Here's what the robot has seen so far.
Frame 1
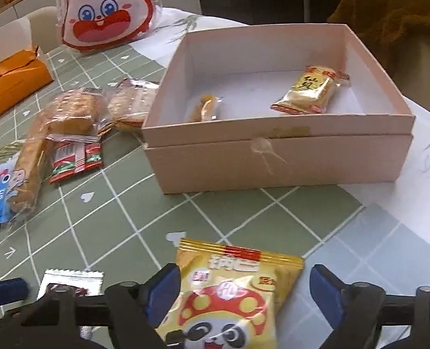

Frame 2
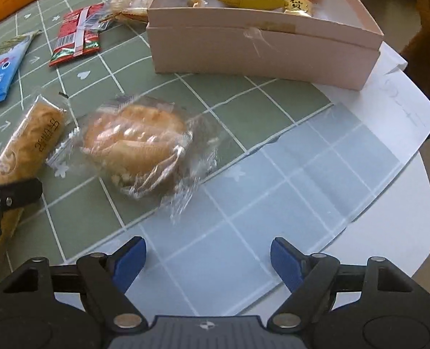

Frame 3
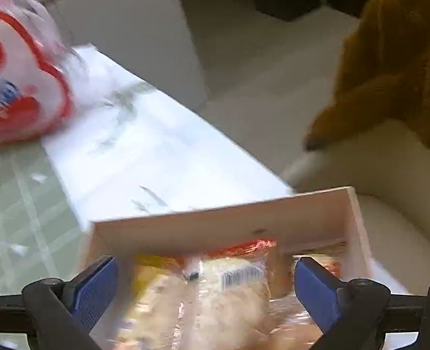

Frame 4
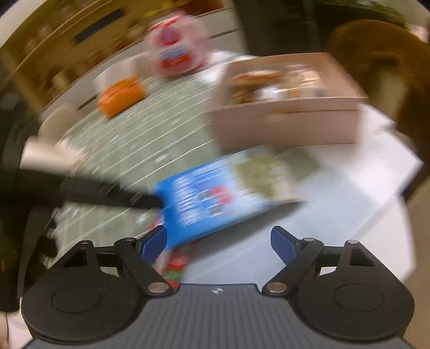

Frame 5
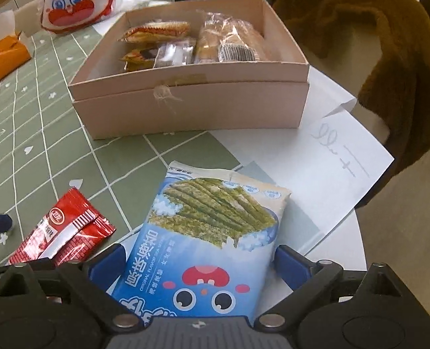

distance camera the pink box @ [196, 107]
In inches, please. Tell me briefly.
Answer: About 7.9 inches.
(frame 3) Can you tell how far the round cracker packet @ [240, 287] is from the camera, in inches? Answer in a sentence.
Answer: It's about 9.7 inches away.
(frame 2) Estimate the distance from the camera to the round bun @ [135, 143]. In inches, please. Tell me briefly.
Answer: 6.1 inches from the camera.
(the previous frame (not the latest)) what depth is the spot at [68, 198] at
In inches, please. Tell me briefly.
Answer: Depth: 3.9 inches.
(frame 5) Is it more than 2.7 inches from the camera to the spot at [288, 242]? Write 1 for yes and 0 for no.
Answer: 1
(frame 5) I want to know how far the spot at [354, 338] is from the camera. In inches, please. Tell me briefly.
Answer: About 1.7 inches from the camera.
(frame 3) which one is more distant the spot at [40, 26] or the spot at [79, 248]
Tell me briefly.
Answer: Looks like the spot at [40, 26].
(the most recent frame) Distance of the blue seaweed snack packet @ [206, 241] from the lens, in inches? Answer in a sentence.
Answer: It's 5.8 inches away.
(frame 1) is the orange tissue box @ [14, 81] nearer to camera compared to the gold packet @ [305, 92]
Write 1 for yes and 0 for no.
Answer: 0
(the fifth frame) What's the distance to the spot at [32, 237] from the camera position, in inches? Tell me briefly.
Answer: Roughly 6.2 inches from the viewpoint.
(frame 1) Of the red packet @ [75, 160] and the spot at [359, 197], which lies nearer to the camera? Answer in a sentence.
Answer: It's the spot at [359, 197].
